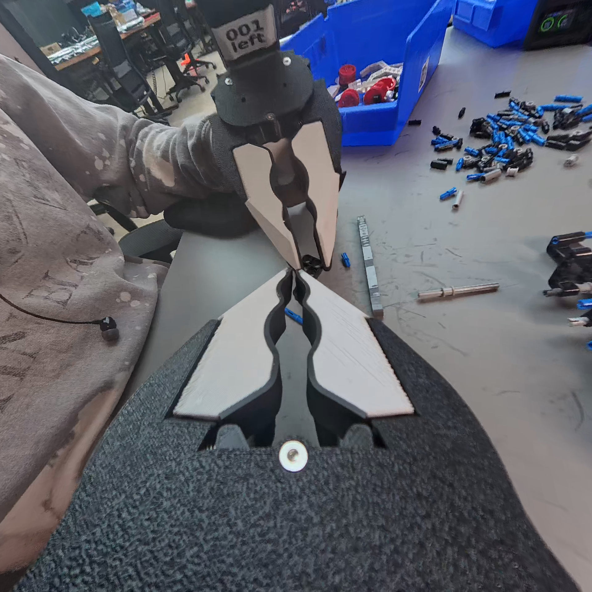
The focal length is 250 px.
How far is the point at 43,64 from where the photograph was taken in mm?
498

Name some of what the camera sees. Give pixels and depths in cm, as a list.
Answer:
- blue bin (368, 128): 31.5 cm
- long grey beam (370, 265): 21.9 cm

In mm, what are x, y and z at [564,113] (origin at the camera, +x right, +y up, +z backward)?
(289, 196, -267)

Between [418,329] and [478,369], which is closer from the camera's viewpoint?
[478,369]

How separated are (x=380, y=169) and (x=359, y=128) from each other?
0.065 metres

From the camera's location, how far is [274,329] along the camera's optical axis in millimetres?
100

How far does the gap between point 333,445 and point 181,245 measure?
29.5 cm

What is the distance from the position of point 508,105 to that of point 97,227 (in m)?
0.507

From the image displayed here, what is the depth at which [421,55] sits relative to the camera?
12.12 inches

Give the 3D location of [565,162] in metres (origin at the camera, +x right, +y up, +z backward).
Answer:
(0.251, 0.124, -0.231)

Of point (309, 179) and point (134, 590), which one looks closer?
point (134, 590)

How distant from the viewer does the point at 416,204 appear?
0.257 metres

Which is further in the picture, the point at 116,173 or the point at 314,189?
the point at 116,173

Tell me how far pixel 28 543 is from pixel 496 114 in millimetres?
613

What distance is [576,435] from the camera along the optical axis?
130 mm

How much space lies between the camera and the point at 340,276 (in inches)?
9.08

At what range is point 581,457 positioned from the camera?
0.125 m

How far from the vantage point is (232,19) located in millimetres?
145
